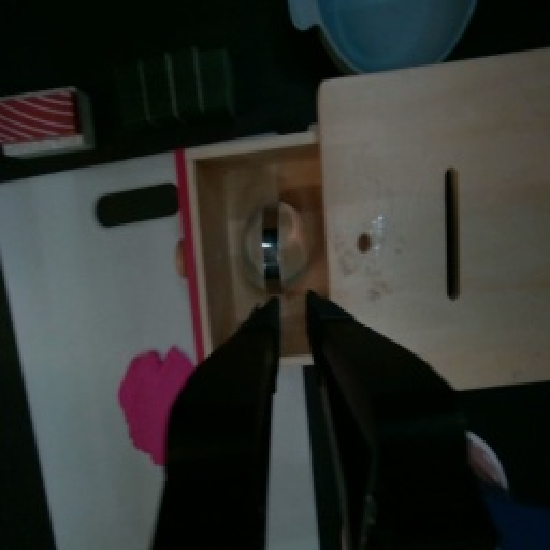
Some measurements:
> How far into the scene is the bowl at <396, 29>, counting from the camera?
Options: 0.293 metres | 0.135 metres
0.293 metres
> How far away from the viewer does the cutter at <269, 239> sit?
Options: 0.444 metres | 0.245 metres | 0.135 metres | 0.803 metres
0.245 metres
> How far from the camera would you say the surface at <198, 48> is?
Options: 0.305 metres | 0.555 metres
0.305 metres
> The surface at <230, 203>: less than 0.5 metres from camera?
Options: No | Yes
Yes
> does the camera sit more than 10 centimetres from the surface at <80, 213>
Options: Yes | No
Yes
